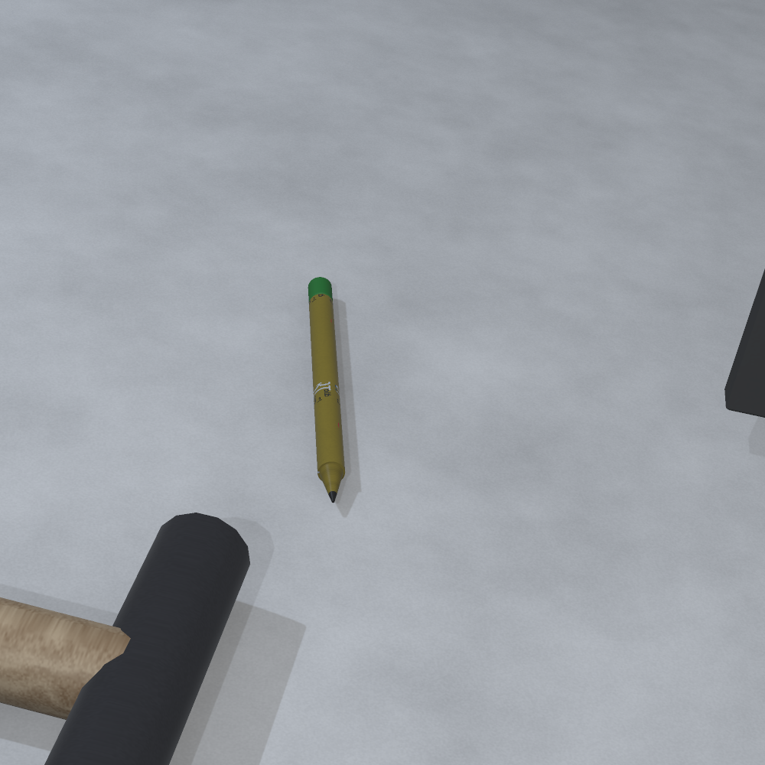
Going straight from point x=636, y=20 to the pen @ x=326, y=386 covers 425 millimetres.
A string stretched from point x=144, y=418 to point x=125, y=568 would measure 72 millimetres.
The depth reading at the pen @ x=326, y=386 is 559 millimetres.
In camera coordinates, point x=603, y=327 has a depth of 638 millimetres.
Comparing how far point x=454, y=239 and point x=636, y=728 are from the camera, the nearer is point x=636, y=728.
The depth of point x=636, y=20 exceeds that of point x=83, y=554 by 422 millimetres.
